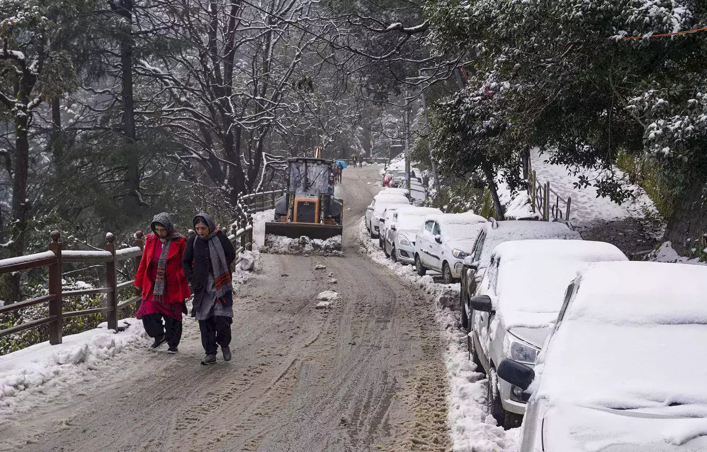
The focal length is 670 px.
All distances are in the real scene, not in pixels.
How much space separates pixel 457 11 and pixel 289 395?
847 cm

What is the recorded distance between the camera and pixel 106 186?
2211cm

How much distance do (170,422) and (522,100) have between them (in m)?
8.59

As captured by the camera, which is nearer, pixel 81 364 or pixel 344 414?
pixel 344 414

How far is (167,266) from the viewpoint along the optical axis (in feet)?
27.6

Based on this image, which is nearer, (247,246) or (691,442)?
(691,442)

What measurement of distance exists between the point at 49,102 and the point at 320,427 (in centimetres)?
1849

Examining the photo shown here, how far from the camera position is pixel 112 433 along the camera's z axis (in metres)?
5.69

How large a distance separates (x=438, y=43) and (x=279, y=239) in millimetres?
10455

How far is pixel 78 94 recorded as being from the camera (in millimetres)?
46750

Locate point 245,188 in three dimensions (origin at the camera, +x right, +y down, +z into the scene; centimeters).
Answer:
(-539, -186, 3331)

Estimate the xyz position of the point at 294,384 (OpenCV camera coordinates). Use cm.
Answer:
(-64, 174, 730)

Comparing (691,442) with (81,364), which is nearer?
(691,442)

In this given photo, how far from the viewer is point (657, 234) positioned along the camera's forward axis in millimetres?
17609

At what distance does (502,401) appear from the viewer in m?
5.60

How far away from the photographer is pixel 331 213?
82.7 ft

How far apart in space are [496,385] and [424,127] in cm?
2476

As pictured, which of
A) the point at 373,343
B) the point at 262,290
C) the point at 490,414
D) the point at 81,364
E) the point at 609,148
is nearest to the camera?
the point at 490,414

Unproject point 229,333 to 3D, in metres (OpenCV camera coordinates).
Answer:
(-1.54, 1.34, 8.27)

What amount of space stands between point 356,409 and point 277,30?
64.5 ft

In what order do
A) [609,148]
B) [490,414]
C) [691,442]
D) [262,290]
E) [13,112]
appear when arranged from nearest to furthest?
[691,442]
[490,414]
[609,148]
[262,290]
[13,112]

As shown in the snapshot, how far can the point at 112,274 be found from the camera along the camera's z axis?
919 centimetres

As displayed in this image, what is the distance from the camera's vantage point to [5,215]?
3522cm
